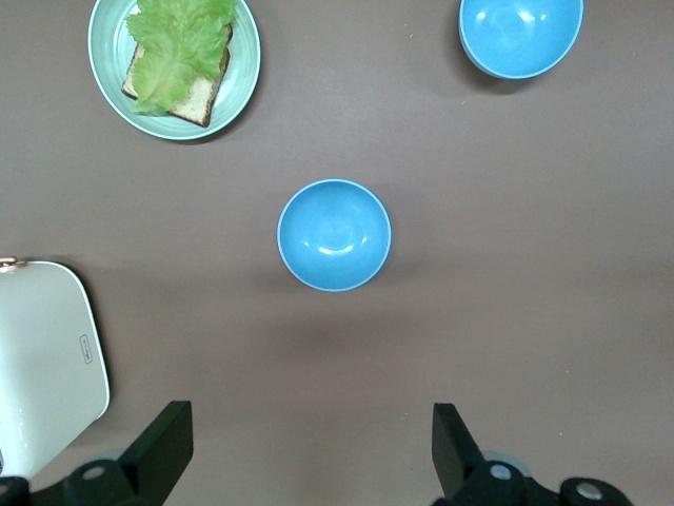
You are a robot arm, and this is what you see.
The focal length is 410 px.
Needed: the hand-frame displacement taking the fingertips to the blue bowl at [333, 236]. Report lengths in cm.
Right by 0.1 centimeters, up by 5.7 centimeters, forward by 36.5 centimeters.
